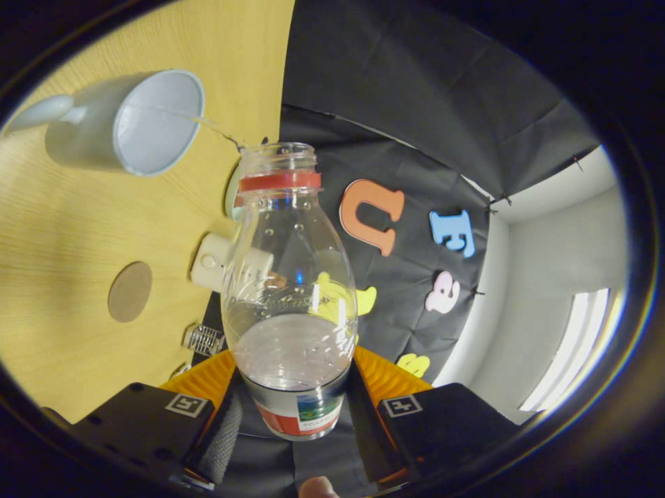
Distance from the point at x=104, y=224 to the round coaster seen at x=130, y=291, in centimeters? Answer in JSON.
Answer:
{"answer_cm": 13.0}
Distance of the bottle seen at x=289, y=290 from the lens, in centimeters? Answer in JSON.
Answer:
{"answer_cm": 8.4}
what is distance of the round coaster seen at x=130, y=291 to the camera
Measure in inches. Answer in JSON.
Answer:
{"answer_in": 8.8}
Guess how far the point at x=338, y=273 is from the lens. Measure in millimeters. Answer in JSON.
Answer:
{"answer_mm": 93}
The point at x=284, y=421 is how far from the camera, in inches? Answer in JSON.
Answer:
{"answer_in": 3.7}
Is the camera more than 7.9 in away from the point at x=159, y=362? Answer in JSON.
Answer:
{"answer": true}
